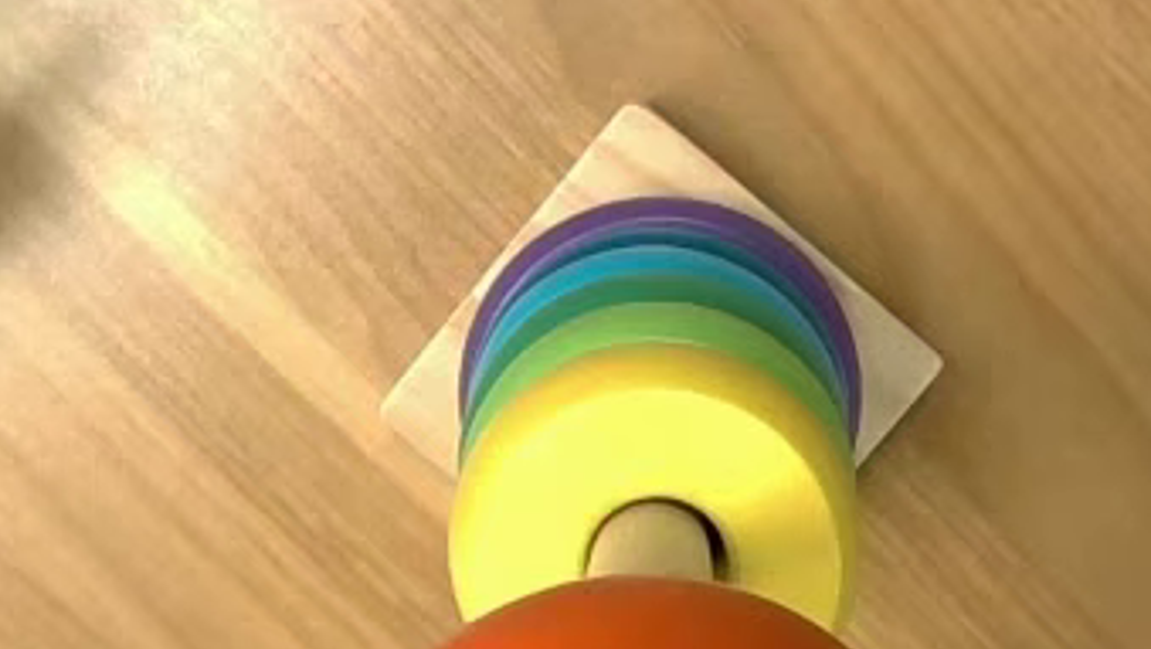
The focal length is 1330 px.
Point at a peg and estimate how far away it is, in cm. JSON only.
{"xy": [656, 545], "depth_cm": 14.3}
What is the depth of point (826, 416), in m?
0.169
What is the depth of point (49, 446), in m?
0.292
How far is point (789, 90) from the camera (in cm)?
27.7
